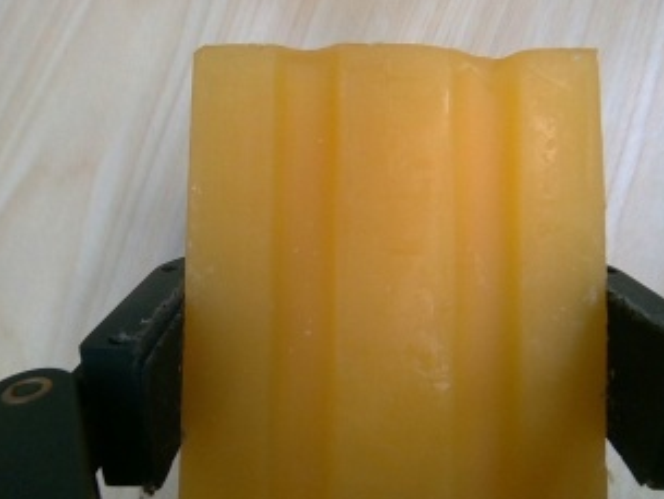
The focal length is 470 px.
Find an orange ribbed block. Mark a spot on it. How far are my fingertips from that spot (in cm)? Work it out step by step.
Where the fingertips would meet: at (380, 284), depth ~ 11.4 cm
Orange ribbed block: at (390, 286), depth ~ 7.2 cm
Ahead = object depth - fingertip depth = 7.2 - 11.4 = -4.2 cm
Right of the fingertips ~ -0.2 cm
Down from the fingertips ~ -0.2 cm
Distance = sqrt(ahead**2 + right**2 + down**2) = sqrt((-4.2)**2 + (-0.2)**2 + (-0.2)**2) = 4.2 cm
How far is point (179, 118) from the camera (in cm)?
15.2
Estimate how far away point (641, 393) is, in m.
0.071
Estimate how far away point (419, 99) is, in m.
0.073
